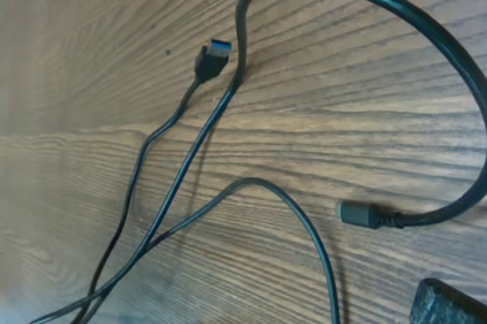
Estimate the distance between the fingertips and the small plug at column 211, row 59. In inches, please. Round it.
roughly 7 inches
